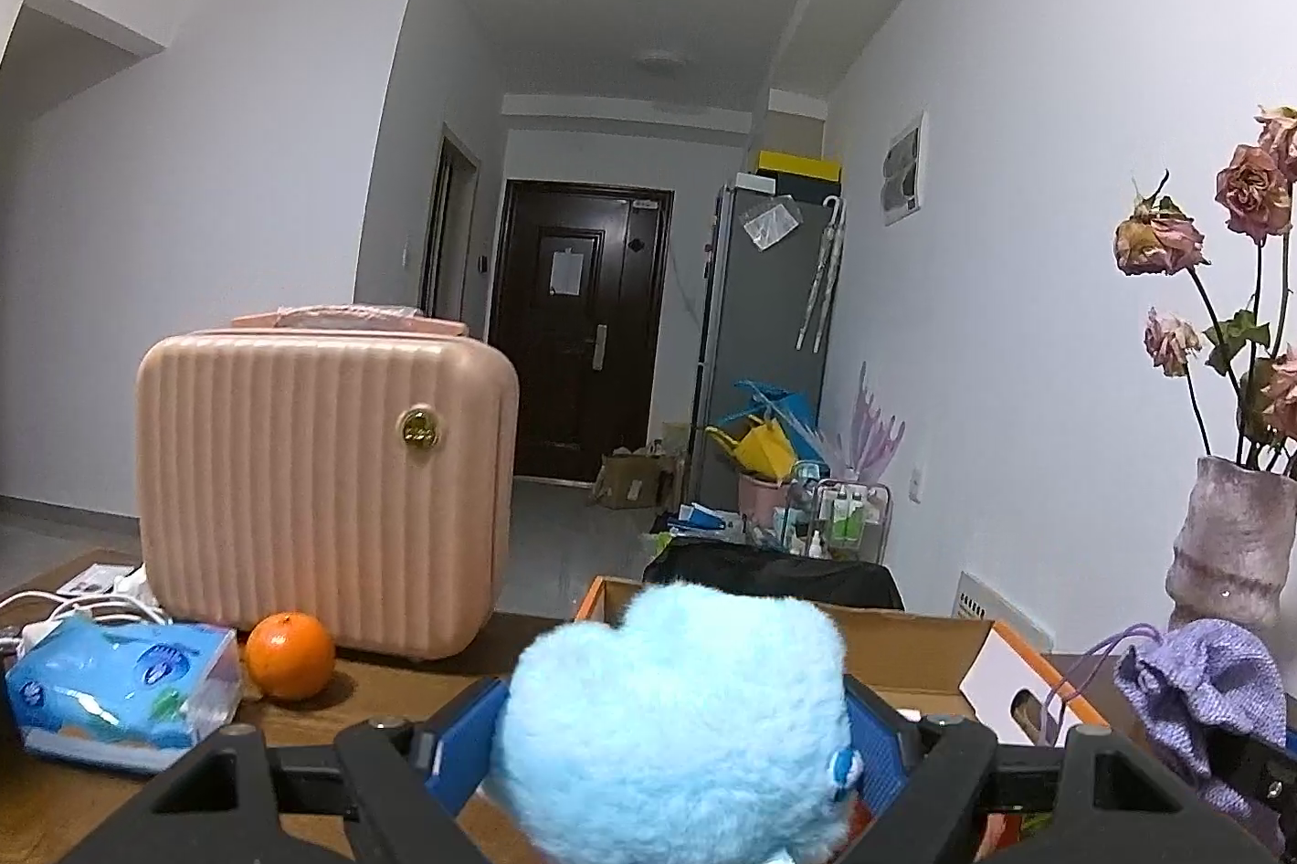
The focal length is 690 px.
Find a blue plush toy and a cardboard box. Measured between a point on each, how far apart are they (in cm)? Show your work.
Blue plush toy: at (673, 732), depth ≈ 12.0 cm
Cardboard box: at (938, 650), depth ≈ 52.2 cm
Difference across the image ≈ 22.9 cm
Depth difference = 52.2 - 12.0 = 40.2 cm
Distance = √(difference across the image² + depth difference²) = √(22.9² + 40.2²) = 46.3 cm
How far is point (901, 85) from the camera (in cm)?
206.0
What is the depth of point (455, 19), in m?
2.63
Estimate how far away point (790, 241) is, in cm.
285.2
